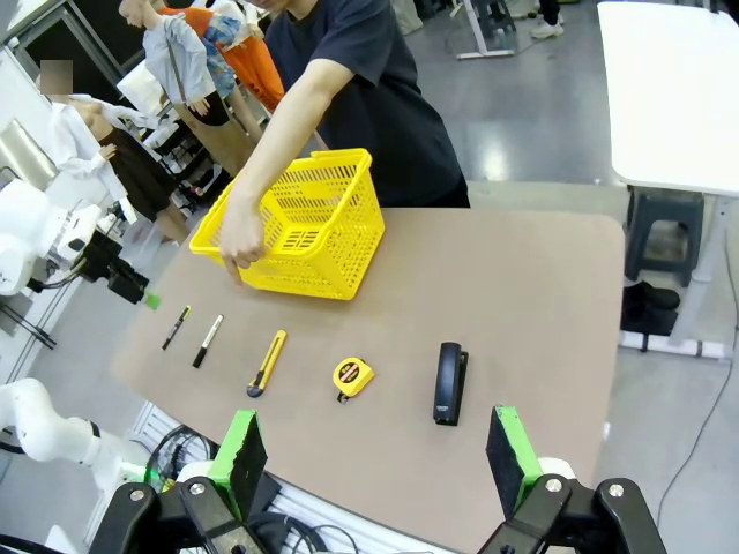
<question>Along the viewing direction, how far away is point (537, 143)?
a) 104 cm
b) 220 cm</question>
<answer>b</answer>
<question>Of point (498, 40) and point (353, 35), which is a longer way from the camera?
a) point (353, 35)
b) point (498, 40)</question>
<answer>b</answer>
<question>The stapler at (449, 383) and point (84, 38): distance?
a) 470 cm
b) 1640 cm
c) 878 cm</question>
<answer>a</answer>
